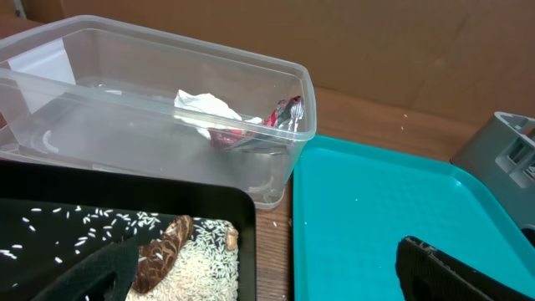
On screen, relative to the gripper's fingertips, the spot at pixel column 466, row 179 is higher.
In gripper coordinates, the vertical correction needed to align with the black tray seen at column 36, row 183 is 5.9 centimetres down.
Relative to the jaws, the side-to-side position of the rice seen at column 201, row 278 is 5.5 centimetres to the left.
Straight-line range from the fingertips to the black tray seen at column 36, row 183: 25.1 centimetres.
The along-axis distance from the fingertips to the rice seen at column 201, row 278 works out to 8.5 centimetres.
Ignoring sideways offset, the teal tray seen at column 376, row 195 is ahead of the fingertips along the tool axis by 23.0 centimetres.
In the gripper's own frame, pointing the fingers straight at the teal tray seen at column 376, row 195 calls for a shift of 14.5 centimetres to the right and 14.0 centimetres down.
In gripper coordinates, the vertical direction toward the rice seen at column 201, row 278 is down.
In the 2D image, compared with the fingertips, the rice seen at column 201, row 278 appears lower.
